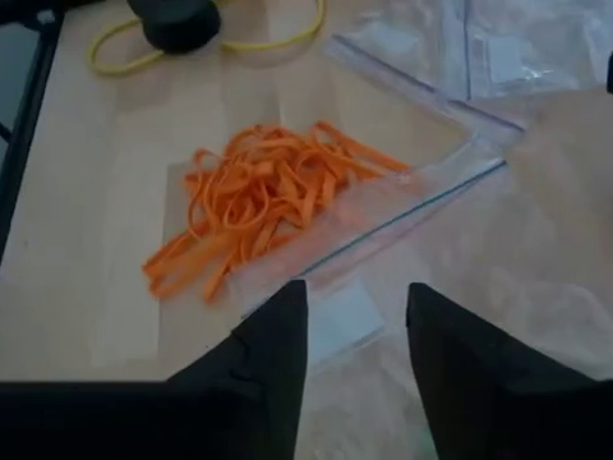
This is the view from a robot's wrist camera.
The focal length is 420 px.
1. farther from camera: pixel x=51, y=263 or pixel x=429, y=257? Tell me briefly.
That would be pixel x=51, y=263.
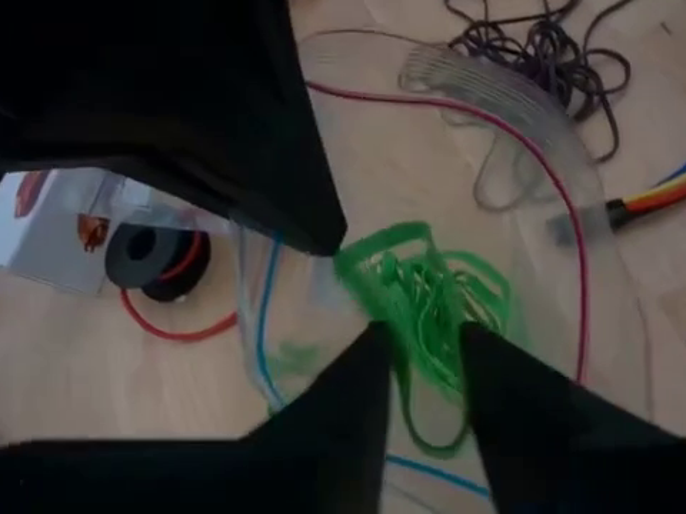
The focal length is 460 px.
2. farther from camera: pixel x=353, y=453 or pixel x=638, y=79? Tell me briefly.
That would be pixel x=638, y=79.
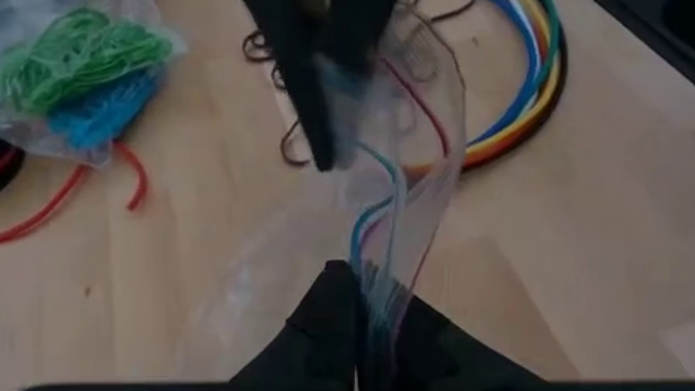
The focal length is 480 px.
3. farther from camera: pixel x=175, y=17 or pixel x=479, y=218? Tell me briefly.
That would be pixel x=175, y=17.
